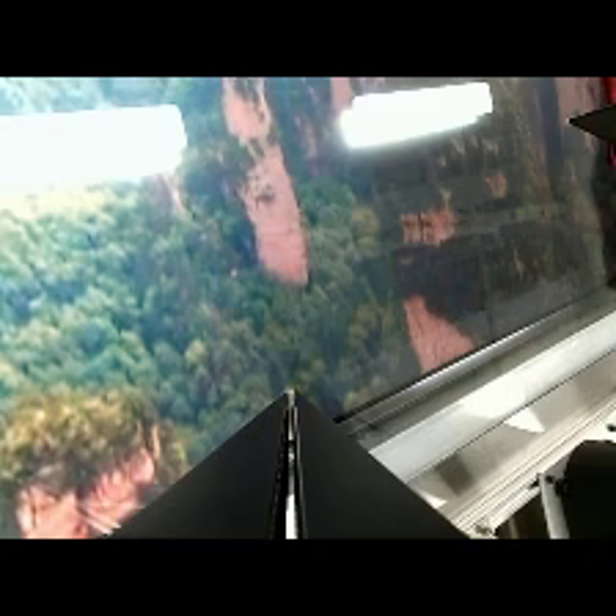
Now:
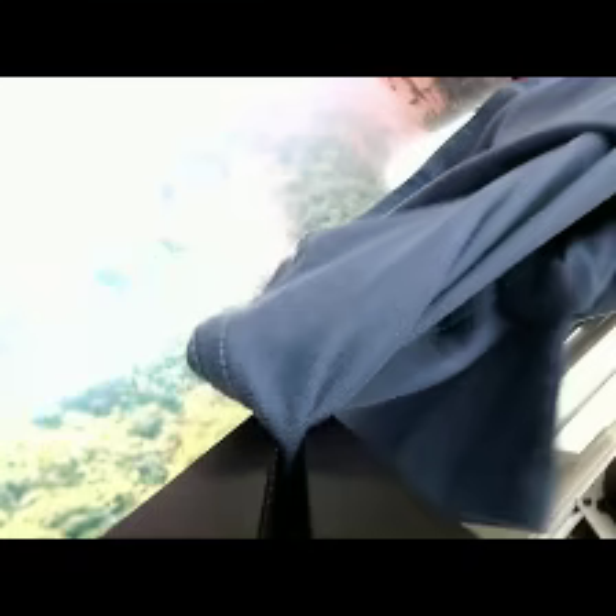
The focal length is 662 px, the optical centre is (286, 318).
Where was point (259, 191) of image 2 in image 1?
out of view
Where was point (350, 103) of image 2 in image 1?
out of view
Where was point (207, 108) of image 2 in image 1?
out of view
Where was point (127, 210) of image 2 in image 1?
out of view
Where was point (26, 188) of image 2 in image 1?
out of view
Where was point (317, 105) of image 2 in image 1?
out of view
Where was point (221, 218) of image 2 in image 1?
out of view
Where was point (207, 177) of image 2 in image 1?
out of view
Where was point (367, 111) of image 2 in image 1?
out of view
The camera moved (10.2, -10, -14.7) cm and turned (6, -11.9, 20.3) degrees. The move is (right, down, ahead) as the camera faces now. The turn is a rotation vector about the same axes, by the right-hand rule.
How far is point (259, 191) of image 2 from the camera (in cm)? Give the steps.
Same point in image 1: out of view, so can't triangulate
Depth ~ 68.5 cm
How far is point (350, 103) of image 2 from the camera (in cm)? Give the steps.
Same point in image 1: out of view, so can't triangulate
Depth ~ 76.3 cm
